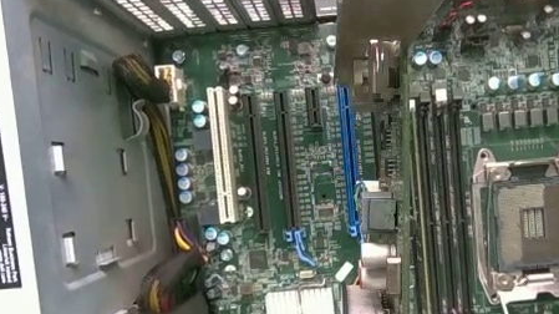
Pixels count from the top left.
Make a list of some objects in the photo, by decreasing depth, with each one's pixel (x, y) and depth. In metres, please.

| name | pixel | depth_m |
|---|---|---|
| black cable bundle | [168, 283] | 0.257 |
| black cable bundle | [138, 76] | 0.251 |

